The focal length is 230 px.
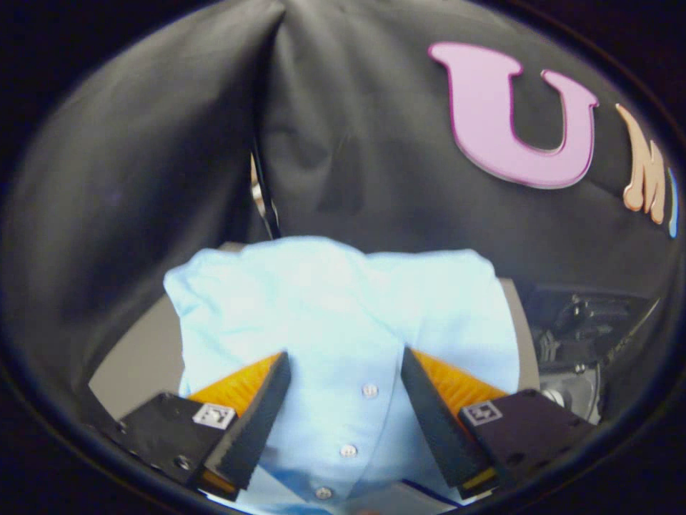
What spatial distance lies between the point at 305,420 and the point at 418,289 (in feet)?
0.480

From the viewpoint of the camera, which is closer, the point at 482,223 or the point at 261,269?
the point at 261,269

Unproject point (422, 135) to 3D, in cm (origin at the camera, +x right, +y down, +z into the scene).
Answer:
(12.2, -22.2, 30.6)

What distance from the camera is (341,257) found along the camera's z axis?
9.07 inches

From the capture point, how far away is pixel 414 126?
0.985 feet

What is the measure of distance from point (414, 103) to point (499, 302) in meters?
0.336

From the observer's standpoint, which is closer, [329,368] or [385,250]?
[329,368]

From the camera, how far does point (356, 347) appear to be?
0.154m

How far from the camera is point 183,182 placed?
0.868 feet

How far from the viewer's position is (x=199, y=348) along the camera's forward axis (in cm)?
14.9

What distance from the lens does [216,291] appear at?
200 millimetres

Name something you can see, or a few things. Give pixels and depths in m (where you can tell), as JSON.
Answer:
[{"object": "light blue button-up shirt", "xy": [331, 314], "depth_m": 0.179}, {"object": "button placket", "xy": [359, 422]}]

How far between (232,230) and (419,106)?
36.9 cm

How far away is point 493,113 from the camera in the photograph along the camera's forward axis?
23.0 centimetres

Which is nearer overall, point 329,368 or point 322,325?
point 329,368

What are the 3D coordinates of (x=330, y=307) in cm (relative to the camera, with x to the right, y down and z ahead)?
(-1.0, 4.6, 18.5)

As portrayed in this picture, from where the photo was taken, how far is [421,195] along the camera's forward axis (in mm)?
378

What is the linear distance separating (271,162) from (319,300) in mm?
294
